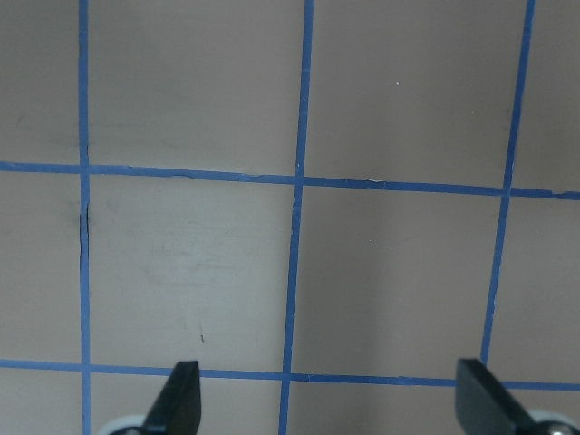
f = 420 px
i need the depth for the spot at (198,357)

The spot at (198,357) sits about 50.4 centimeters away.

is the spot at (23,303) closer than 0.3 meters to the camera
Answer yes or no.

No

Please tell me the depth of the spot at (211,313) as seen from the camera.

Approximately 49.7 centimeters.

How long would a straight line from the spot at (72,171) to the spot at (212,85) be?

It's about 18.5 centimeters.

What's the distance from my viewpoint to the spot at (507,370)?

Estimated at 51.6 centimeters.

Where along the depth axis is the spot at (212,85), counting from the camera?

It's 46.1 centimeters away.

